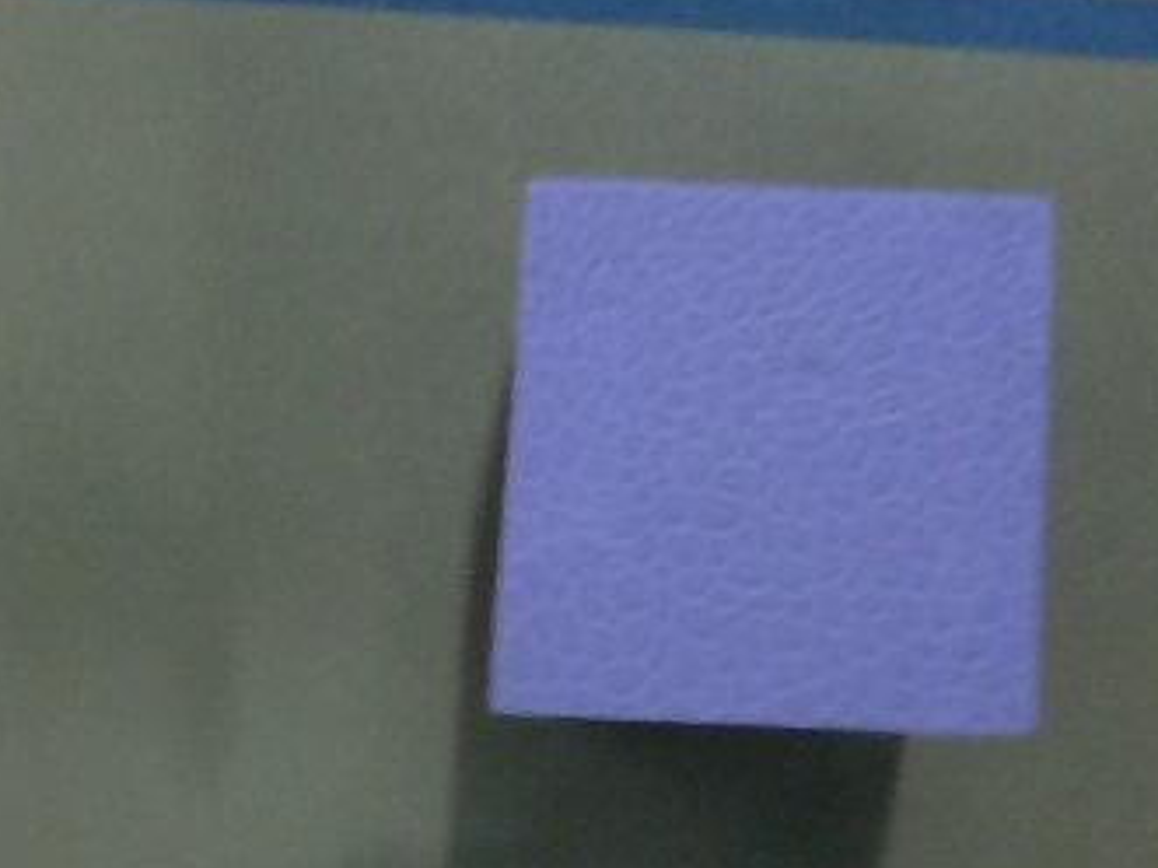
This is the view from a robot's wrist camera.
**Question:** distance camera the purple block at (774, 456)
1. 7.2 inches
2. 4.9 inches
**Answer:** 1.

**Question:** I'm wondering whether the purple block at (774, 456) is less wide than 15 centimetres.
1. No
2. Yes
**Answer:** 2.

